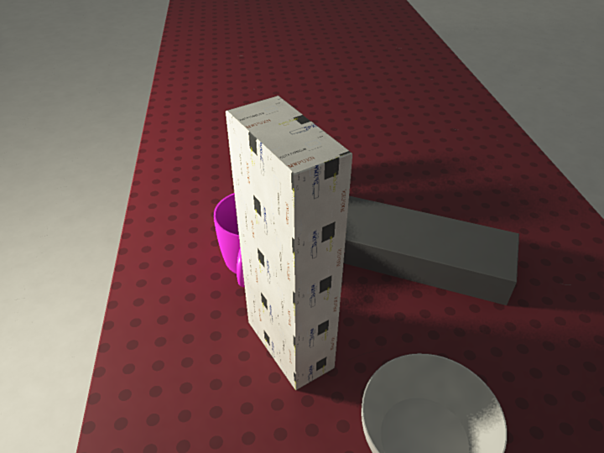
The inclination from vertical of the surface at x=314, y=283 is 0 deg.
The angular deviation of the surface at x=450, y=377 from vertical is 19 deg.
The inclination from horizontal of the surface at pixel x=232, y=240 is 89 deg.
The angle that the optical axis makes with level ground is 42 deg.
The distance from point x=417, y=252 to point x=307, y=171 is 11.2 in.
